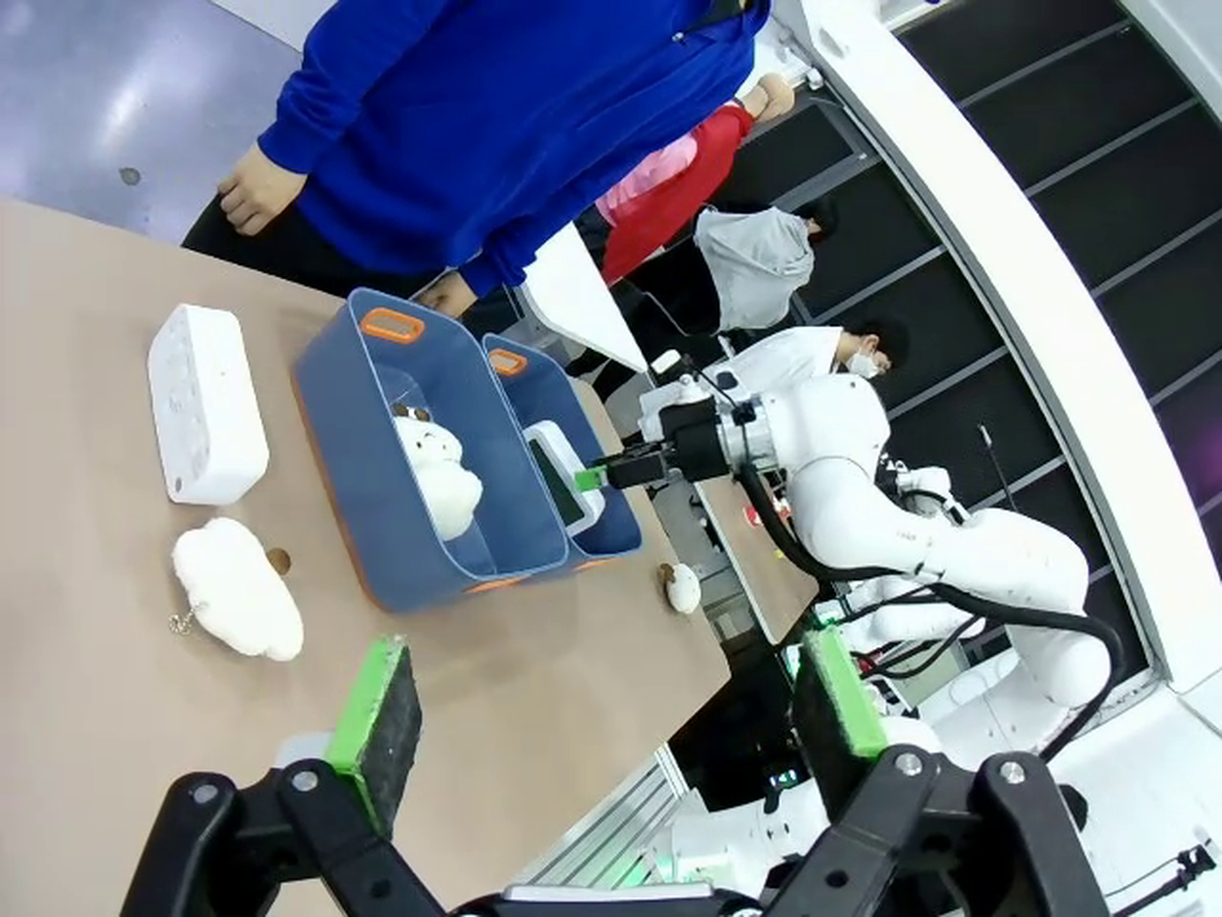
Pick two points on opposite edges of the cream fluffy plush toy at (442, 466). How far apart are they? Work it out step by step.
True size ~ 10.8 cm
Edges: (424, 420), (467, 529)
Apparent size = sqrt((467 - 424)**2 + (529 - 420)**2) = 117 px
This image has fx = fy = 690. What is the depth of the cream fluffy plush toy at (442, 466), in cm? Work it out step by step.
Distance from the camera = focal length * true size / apparent size = 690 * 10.8 / 117 = 63.7 cm
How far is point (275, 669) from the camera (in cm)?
41.8
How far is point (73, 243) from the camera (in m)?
0.397
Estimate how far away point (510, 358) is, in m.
0.822
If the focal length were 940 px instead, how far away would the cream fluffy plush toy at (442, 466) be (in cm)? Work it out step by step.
Distance from the camera = focal length * true size / apparent size = 940 * 10.8 / 117 = 86.8 cm
